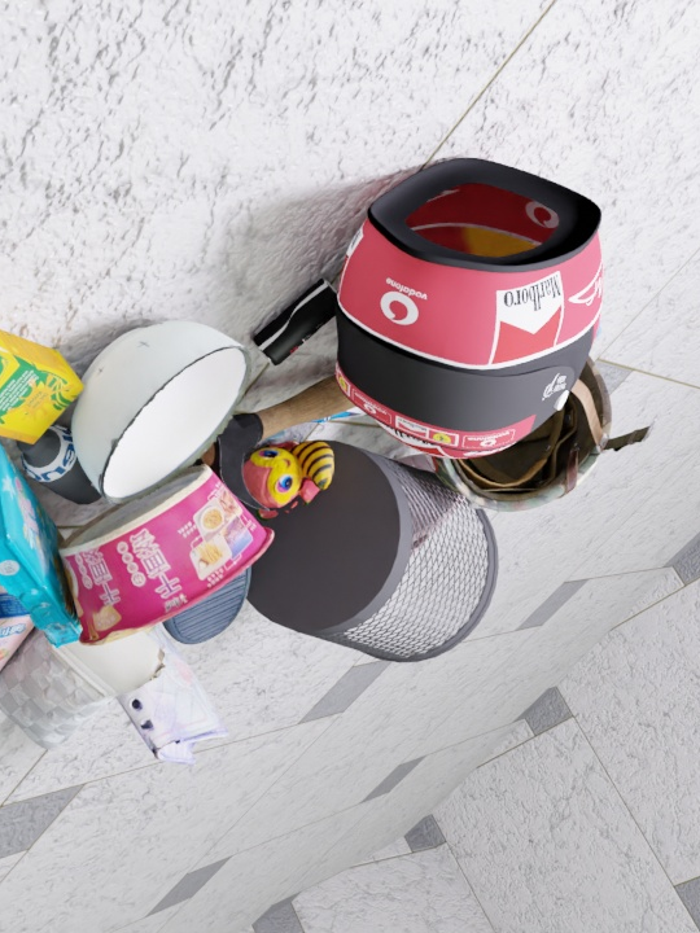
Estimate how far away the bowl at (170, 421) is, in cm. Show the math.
Edge pixels: (76, 399), (241, 398)
Physical span ≈ 12.4 cm
Apparent span = √((241 − 76)² + (399 − 398)²) = 165 px
Focal length ≈ 1190 px
Depth = focal length × physical span ÷ apparent span = 1190 × 12.4 ÷ 165 = 89.4 cm
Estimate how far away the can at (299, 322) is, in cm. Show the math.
Edge pixels: (262, 352), (335, 290)
Physical span ≈ 8.1 cm
Apparent span = √((335 − 262)² + (352 − 290)²) = 96 px
Depth = focal length × physical span ÷ apparent span = 1190 × 8.1 ÷ 96 = 100.4 cm
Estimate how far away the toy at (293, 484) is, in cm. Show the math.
Edge pixels: (241, 473), (334, 473)
Physical span ≈ 8.8 cm
Apparent span = 334 − 241 = 93 px
Depth = focal length × physical span ÷ apparent span = 1190 × 8.8 ÷ 93 = 112.6 cm
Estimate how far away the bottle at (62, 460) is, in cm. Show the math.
Edge pixels: (53, 425), (91, 503)
Physical span ≈ 6.7 cm
Apparent span = √((91 − 53)² + (503 − 425)²) = 87 px
Depth = focal length × physical span ÷ apparent span = 1190 × 6.7 ÷ 87 = 91.6 cm
